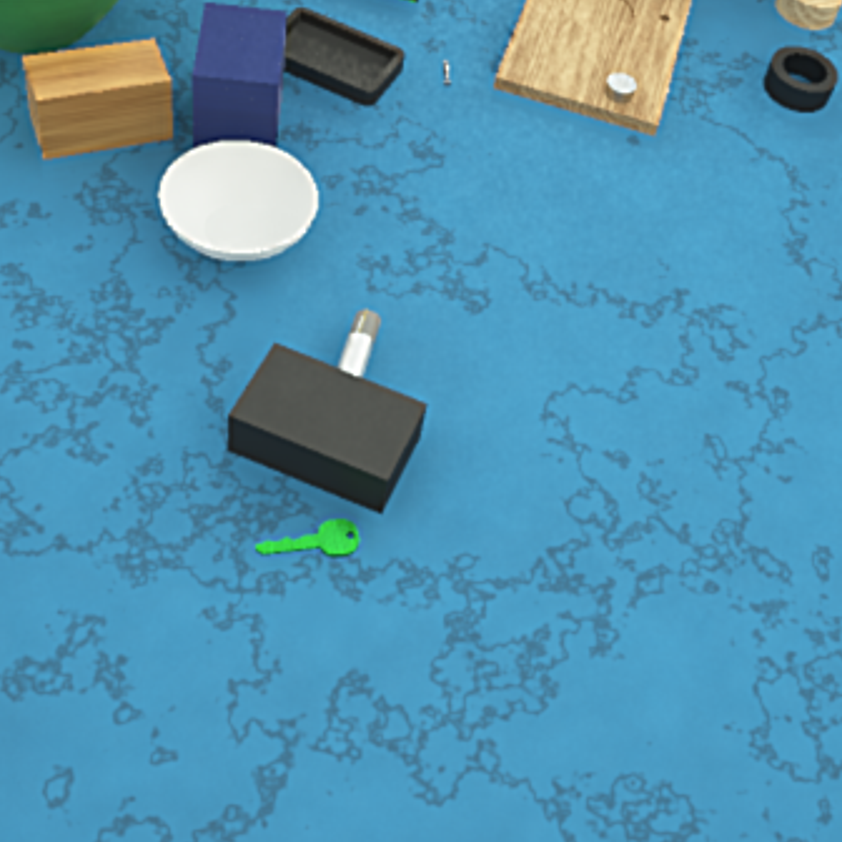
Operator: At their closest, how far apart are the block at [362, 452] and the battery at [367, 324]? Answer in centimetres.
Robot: about 0.4 centimeters
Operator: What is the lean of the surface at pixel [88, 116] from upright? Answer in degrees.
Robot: about 0°
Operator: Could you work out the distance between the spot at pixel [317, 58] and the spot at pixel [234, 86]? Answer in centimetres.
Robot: about 11.7 centimeters
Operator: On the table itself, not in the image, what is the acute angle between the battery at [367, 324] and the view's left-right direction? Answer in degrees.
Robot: about 77°
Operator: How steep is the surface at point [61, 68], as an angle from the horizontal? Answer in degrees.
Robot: about 0°
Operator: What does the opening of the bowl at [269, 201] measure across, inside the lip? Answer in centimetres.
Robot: about 8.2 centimeters
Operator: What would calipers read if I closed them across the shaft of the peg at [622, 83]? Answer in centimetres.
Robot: about 1.9 centimeters
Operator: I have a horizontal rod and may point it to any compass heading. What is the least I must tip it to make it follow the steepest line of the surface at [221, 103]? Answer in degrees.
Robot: about 90°
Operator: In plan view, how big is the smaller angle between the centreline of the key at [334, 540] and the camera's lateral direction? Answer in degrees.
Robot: about 11°
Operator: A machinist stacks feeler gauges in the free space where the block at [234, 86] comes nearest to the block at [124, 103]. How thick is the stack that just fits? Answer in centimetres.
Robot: about 1.3 centimeters
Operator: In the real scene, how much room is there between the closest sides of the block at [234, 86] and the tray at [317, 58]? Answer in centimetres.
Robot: about 1.7 centimeters
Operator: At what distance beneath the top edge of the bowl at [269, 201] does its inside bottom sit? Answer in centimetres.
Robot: about 2.7 centimeters
